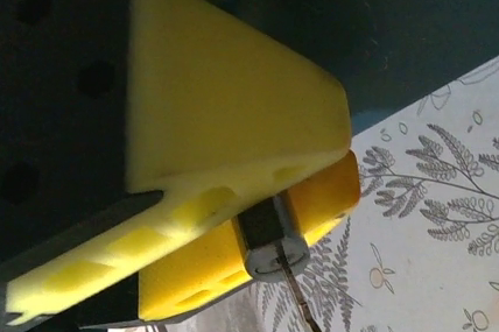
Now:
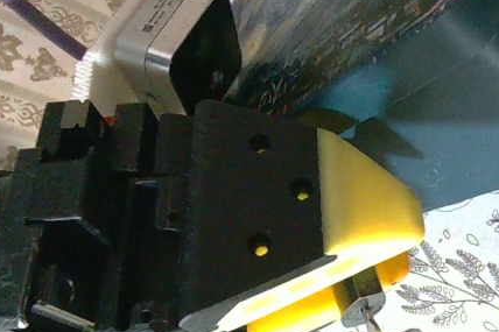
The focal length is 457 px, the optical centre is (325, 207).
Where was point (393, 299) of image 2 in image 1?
[417, 222]
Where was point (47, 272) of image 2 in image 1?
out of view
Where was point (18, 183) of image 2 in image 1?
moved
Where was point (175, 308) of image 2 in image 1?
out of view
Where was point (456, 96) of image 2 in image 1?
out of view
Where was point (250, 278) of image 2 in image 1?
moved
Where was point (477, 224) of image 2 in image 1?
out of view
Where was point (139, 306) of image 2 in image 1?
moved
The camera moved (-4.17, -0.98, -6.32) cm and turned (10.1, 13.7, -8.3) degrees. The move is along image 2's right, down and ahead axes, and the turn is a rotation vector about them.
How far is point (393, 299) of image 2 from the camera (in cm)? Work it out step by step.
Same point in image 1: (417, 222)
Lens distortion: small
Without the rotation = (417, 222) rotated by (-10.1, -13.7, 8.3) degrees = (298, 308)
Parallax in x = 298 - 393 = -95 px
Pixels from centre = 298 - 325 = -27 px
Depth = (focal length * move right - pixels from centre * move ahead) / parallax = (457 * (-4.17) - (-27) * (-6.32)) / (-95) = (-1905.69 - 170.64) / (-95) = -2076.33 / (-95) = 21.9 cm
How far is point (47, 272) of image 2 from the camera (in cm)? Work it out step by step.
Same point in image 1: out of view, so can't triangulate
Depth ≈ 9.4 cm
